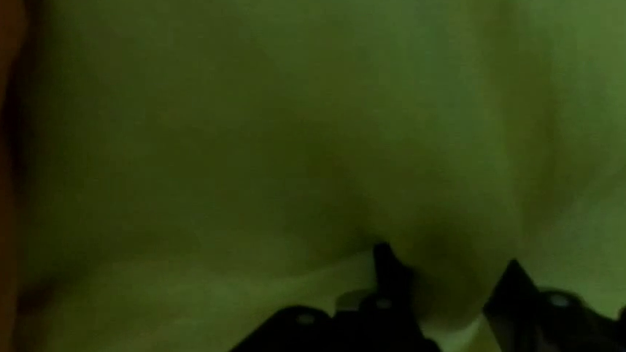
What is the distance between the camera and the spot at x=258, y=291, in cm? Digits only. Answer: 16.8
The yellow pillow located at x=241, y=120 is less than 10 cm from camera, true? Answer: Nope.
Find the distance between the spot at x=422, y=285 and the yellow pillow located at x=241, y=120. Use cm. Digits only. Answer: 7.4
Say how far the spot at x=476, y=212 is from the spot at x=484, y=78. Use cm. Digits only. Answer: 3.9
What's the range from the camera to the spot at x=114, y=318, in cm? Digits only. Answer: 17.0
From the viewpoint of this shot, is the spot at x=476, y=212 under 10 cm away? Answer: Nope.
